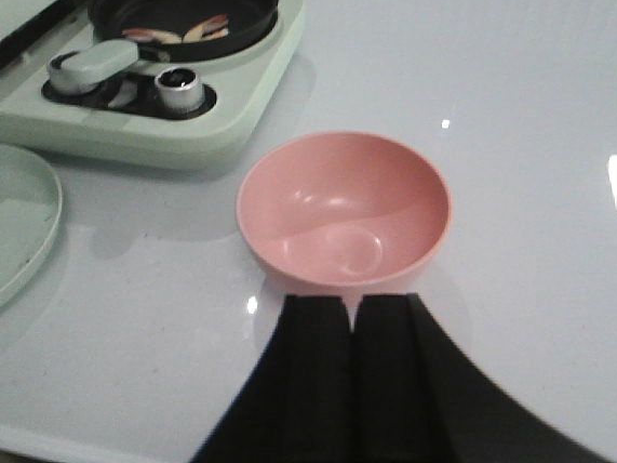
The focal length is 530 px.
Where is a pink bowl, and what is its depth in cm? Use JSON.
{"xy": [344, 211], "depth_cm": 38.5}
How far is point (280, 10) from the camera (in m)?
0.512
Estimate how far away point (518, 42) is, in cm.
59.7
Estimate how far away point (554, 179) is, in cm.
43.3
